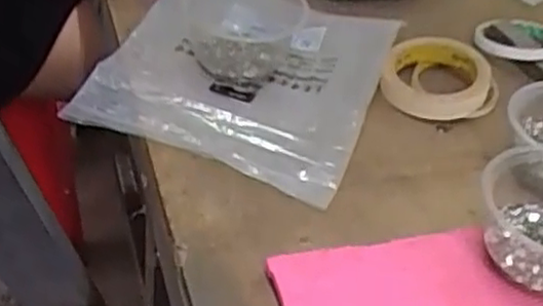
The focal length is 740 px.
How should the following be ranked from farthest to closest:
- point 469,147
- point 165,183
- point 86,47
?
point 86,47
point 469,147
point 165,183

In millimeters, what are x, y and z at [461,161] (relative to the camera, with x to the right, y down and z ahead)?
(161, 8, 630)

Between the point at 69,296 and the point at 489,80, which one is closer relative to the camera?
the point at 489,80

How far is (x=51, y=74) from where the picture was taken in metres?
1.038

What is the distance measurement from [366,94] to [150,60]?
19.8cm

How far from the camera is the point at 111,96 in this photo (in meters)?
0.637

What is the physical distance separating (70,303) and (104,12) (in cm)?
49.3

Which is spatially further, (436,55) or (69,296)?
(69,296)

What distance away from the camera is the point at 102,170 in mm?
1411

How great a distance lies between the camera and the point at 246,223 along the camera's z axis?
553 mm

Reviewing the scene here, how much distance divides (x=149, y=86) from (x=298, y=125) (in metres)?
0.134

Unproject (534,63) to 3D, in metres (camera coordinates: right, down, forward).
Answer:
(0.257, -0.087, 0.729)

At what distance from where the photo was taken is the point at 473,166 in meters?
0.625

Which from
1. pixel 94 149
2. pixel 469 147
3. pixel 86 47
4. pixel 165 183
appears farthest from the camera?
pixel 94 149

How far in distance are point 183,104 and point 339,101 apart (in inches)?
5.54

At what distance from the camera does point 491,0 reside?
84.3 cm

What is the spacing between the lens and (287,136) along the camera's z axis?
0.621 metres

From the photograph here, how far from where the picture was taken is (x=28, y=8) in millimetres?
1055

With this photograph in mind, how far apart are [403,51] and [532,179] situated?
0.186 metres

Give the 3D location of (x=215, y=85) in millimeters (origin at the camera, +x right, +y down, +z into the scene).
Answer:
(-51, -60, 665)

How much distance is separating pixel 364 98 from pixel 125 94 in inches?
8.23

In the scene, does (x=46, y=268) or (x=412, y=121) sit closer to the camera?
(x=412, y=121)

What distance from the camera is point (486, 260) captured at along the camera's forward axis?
0.528m
